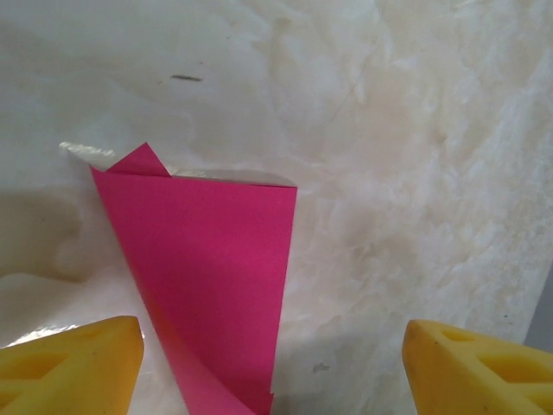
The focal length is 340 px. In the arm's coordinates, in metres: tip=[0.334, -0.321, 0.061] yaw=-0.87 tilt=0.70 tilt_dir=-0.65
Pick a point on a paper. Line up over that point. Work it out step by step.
Paper: pixel (204, 242)
Spot straight below the gripper: (200, 275)
Error right in the picture ~ 0.003 m
Error up in the picture ~ 0.012 m
Picture right, in the arm's axes = (cos(yaw), sin(yaw)) = (cos(-0.87), sin(-0.87)) = (0.645, -0.764)
Picture up, in the arm's axes = (-sin(yaw), cos(yaw)) = (0.764, 0.645)
Move = error right * picture right + error up * picture up = 0.003 * (0.645, -0.764) + 0.012 * (0.764, 0.645) = (0.011, 0.005) m
New position = tip + move = (0.334, -0.321) + (0.011, 0.005) = (0.345, -0.316) m
Distance to move = sqrt(0.011**2 + 0.005**2) = 0.012 m
Lined up already (within 0.02 m)? 0.012 < 0.02, so yes
